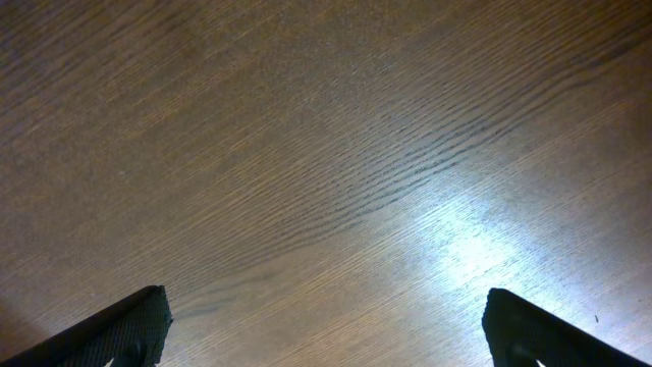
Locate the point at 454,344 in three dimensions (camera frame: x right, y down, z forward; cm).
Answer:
(11.9, 14.6, 29.7)

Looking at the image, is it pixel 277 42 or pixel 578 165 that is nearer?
pixel 277 42

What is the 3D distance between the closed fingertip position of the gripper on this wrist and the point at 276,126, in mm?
144

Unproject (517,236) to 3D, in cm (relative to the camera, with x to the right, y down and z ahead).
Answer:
(15.8, 4.4, 26.7)

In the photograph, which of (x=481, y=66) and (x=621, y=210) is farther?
(x=621, y=210)

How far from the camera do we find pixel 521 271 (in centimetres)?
28.0

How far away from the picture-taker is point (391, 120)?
224mm

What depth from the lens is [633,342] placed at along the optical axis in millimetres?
325

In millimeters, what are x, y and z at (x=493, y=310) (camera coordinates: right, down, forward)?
(47, 35, 90)

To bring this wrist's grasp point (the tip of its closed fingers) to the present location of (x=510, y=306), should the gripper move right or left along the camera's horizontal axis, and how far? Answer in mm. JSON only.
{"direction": "right", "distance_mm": 47}

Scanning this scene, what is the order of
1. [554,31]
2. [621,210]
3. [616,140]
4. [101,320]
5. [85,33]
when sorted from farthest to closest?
[621,210], [616,140], [554,31], [85,33], [101,320]

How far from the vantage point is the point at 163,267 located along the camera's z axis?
238 mm

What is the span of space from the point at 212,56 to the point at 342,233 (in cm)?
14.8

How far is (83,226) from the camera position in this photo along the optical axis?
0.222 metres

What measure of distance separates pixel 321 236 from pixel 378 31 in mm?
144

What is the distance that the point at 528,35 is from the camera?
0.217 metres

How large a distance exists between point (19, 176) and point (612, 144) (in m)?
0.417

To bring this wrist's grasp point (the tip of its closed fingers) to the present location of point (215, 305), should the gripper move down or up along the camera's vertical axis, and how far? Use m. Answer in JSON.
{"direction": "down", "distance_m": 0.060}

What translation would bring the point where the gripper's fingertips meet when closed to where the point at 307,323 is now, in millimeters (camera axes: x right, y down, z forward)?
(-13, 81, 175)

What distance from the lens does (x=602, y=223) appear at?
0.899 feet

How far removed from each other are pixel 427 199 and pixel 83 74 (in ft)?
0.781

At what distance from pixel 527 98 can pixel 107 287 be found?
0.330 meters

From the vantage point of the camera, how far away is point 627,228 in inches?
10.97

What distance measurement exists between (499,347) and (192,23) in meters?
0.211

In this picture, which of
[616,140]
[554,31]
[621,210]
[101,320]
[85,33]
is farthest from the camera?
[621,210]

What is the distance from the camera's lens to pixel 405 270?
10.42 inches

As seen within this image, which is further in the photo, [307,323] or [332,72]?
[307,323]
